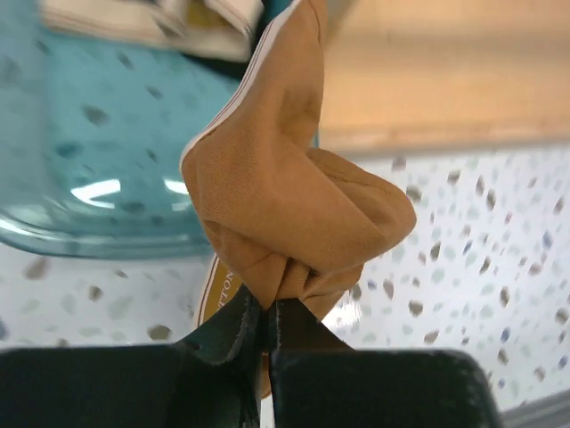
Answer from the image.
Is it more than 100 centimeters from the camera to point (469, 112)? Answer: no
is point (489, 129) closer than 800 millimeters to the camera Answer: yes
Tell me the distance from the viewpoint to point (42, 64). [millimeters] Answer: 300 millimeters
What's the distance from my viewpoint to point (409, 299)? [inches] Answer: 15.1 inches
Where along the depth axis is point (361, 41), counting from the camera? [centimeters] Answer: 38.7 centimeters
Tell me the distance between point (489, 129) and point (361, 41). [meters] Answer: 0.171 meters
